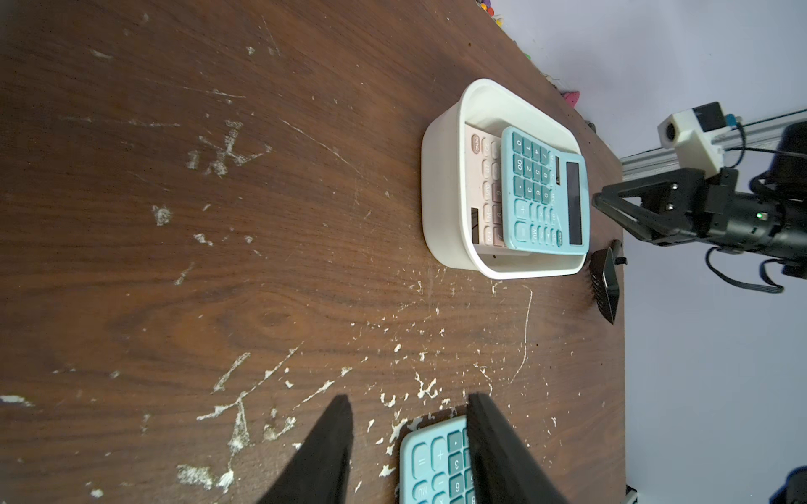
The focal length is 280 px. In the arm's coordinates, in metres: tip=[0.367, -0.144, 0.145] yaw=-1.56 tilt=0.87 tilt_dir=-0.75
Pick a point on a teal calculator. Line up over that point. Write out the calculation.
Teal calculator: pixel (544, 179)
Going straight down, the gripper lands at: (406, 408)
Offset right in the picture ≈ 0.248 m
Offset up in the picture ≈ 0.145 m
Picture right, in the arm's axes = (cos(yaw), sin(yaw)) = (cos(-1.56), sin(-1.56)) = (0.011, -1.000)
Picture up, in the arm's axes = (-sin(yaw), cos(yaw)) = (1.000, 0.011)
Move = offset right × picture right + offset up × picture up = 0.248 × (0.011, -1.000) + 0.145 × (1.000, 0.011) = (0.148, -0.246) m
Goal = tip + move = (0.367, -0.144) + (0.148, -0.246) = (0.515, -0.390) m
Length of the move = √(0.148² + (-0.246)²) = 0.287 m
Lined up already (within 0.02 m)? 0.287 ≥ 0.02, so no
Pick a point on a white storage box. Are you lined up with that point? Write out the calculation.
White storage box: pixel (489, 107)
Going straight down, the gripper lands at: (406, 408)
Offset right in the picture ≈ 0.162 m
Offset up in the picture ≈ 0.197 m
Picture right, in the arm's axes = (cos(yaw), sin(yaw)) = (cos(-1.56), sin(-1.56)) = (0.011, -1.000)
Picture up, in the arm's axes = (-sin(yaw), cos(yaw)) = (1.000, 0.011)
Move = offset right × picture right + offset up × picture up = 0.162 × (0.011, -1.000) + 0.197 × (1.000, 0.011) = (0.199, -0.160) m
Goal = tip + move = (0.367, -0.144) + (0.199, -0.160) = (0.566, -0.304) m
Length of the move = √(0.199² + (-0.160)²) = 0.255 m
Lined up (within 0.02 m)? 0.255 ≥ 0.02, so no
